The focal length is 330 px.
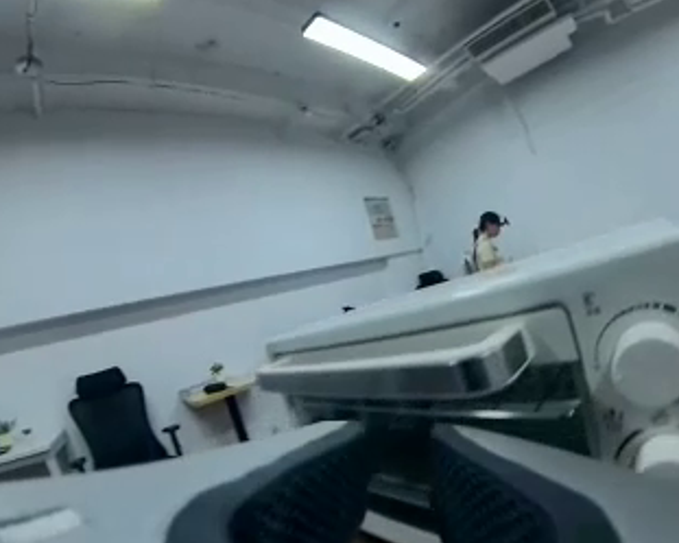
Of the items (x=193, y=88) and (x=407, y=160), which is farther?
(x=407, y=160)

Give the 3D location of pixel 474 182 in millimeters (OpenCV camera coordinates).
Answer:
(1602, -1089, 3651)

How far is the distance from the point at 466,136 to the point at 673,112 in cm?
231.0

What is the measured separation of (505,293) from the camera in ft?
0.522

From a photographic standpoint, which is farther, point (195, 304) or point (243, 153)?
point (243, 153)

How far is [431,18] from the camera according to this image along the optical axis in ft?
8.679

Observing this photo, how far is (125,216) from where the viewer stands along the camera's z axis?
2413 millimetres

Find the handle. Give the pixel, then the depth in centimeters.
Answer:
[402, 358], 17.6 centimeters

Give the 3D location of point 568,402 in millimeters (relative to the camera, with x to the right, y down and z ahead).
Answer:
(122, 74, 146)

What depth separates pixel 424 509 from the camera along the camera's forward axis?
253 mm

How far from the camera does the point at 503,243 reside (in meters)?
3.481

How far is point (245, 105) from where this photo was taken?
305.4 centimetres

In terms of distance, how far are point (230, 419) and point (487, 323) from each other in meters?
2.788

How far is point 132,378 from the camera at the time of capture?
7.269ft

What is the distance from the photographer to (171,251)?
2.556m

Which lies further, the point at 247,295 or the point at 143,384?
the point at 247,295

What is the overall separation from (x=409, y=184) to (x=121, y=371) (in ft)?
12.708

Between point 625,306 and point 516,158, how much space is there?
3.822m
